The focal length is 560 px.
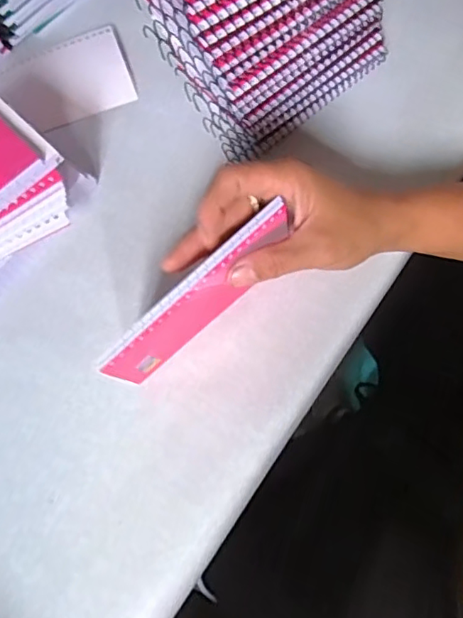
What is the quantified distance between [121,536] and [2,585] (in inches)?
2.68

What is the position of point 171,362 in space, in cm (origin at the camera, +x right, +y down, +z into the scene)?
(-3.6, 3.0, 37.5)

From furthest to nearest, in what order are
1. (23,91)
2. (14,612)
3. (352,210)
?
(23,91) → (14,612) → (352,210)

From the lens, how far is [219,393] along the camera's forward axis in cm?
36.6

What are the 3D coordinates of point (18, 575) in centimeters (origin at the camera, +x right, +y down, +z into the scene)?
(-11.6, 14.2, 35.8)

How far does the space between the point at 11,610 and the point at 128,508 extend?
0.08 metres

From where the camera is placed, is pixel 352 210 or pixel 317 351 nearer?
pixel 352 210

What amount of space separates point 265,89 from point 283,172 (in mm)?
84

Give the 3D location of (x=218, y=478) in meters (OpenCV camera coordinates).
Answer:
(-0.005, 0.095, 0.355)

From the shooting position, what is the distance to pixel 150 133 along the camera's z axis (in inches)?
16.41

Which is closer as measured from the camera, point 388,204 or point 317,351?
point 388,204

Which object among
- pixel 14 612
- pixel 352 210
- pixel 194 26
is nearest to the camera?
pixel 194 26

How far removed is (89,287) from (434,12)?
0.35 metres

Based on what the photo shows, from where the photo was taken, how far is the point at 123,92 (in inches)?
17.06

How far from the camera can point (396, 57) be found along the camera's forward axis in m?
0.41

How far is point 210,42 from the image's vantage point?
30.0cm

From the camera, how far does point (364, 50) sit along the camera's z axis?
1.261 feet

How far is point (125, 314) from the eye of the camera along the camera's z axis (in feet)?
1.27

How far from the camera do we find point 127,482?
14.30 inches

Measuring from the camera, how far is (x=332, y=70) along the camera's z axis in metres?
0.38

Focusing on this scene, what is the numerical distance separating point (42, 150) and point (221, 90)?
11.9 centimetres

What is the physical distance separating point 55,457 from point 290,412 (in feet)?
0.48
